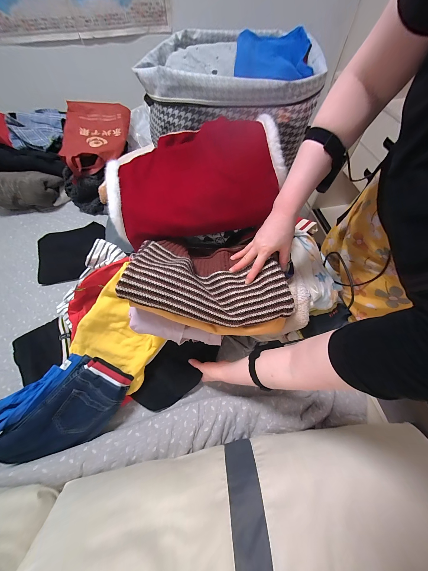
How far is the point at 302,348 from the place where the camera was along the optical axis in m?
0.34

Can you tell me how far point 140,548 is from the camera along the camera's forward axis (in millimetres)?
355

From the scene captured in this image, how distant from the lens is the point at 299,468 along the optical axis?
418 mm

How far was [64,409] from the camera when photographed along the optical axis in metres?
0.51

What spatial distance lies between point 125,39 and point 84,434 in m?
2.50

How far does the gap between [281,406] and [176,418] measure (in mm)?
310

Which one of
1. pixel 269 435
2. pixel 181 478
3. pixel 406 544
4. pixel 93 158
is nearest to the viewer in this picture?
pixel 406 544

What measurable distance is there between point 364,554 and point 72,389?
26.53 inches

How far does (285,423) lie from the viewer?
1.751 feet

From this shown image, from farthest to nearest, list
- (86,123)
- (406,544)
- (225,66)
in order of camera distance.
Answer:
(86,123)
(225,66)
(406,544)

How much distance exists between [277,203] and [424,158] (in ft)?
0.67

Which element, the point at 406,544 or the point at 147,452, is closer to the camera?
the point at 406,544

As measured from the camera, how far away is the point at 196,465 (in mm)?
474

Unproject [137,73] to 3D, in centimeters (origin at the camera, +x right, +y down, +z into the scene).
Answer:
(-22.4, -61.7, 56.8)

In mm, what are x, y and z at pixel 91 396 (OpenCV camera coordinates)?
(-332, 300, 527)

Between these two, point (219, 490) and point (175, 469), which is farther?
point (175, 469)

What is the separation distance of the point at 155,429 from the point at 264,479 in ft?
1.04

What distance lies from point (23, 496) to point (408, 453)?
890 millimetres

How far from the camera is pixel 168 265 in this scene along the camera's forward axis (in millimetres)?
414

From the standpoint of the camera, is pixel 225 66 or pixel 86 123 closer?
pixel 225 66

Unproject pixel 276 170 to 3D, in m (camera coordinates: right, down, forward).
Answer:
(0.133, -0.244, 0.416)

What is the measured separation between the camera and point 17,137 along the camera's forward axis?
3.433 ft

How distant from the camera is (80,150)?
0.92 meters
